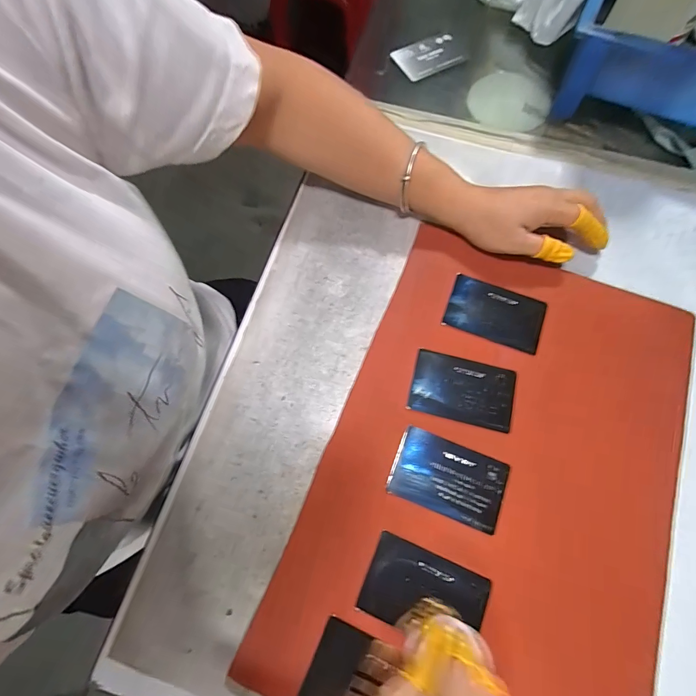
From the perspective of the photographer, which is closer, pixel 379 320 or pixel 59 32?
pixel 59 32

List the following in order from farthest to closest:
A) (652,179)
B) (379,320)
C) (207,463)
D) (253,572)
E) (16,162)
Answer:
(652,179) → (379,320) → (207,463) → (253,572) → (16,162)

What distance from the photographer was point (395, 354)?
1.012 ft

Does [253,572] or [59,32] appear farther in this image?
[253,572]

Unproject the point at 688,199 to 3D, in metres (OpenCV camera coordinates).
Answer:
(0.350, -0.152, 0.360)

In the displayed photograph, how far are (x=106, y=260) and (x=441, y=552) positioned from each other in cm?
27.7

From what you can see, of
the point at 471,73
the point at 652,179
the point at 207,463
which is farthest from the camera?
the point at 471,73

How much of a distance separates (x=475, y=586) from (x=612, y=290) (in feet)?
0.906

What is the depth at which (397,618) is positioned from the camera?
249mm

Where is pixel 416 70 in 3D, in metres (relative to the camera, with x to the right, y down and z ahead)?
(0.083, -0.335, 0.429)

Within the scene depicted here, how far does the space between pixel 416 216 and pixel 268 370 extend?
0.206 metres

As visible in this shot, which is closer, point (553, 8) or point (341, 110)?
point (341, 110)

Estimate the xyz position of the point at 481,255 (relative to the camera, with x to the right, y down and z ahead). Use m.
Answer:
(0.125, -0.086, 0.333)

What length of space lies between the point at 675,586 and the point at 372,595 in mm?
251

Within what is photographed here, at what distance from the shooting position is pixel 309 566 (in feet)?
0.838

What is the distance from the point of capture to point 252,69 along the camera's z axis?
21.3 centimetres

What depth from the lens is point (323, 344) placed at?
1.047 feet

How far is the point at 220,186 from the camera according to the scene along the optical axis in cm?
124.3

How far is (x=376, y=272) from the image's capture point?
0.338 m

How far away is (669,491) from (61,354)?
1.370 feet

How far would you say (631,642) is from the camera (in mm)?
249

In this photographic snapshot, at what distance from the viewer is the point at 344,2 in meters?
1.020
